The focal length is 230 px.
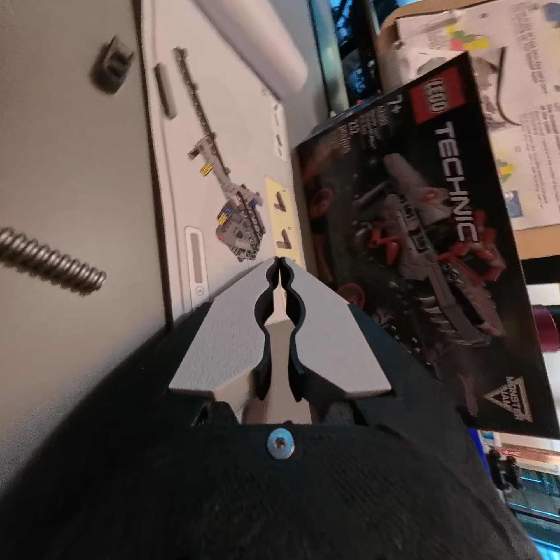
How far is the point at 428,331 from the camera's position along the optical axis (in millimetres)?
179

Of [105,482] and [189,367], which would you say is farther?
[189,367]

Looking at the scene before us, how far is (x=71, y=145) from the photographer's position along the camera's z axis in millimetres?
79

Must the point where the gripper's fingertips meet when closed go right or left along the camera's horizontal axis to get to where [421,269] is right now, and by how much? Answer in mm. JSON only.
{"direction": "right", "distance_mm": 108}

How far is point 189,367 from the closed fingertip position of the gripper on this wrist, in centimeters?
9.6

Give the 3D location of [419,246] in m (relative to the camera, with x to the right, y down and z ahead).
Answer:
(0.108, -0.026, 0.181)

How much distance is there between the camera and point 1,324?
6.0cm

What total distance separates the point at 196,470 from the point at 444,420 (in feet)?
0.190

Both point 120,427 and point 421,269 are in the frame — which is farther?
point 421,269

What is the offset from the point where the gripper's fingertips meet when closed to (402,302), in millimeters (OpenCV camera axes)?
(98, 32, 35)

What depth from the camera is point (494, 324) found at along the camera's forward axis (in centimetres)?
15.8

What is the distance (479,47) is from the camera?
27.5 cm

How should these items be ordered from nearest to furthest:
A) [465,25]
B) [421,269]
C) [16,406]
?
1. [16,406]
2. [421,269]
3. [465,25]

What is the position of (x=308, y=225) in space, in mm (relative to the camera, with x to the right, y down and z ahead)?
(28, -54, 230)

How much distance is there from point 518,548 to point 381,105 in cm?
24.9

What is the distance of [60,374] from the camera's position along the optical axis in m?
0.068

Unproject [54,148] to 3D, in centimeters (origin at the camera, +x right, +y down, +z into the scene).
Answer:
(-7.2, -4.2, 7.5)

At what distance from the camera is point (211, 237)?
12.2 cm

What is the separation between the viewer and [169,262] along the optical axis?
0.099 m

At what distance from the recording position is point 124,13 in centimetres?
10.4

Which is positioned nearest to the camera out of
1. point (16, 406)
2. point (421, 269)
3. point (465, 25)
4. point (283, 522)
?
point (283, 522)

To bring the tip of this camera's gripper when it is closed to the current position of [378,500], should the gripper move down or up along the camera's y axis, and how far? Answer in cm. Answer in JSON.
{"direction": "down", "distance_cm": 5.4}

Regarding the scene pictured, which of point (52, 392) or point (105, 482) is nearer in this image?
point (105, 482)

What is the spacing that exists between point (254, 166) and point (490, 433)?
2.283 metres

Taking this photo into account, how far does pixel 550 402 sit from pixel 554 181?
260mm

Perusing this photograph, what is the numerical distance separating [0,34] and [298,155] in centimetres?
20.5
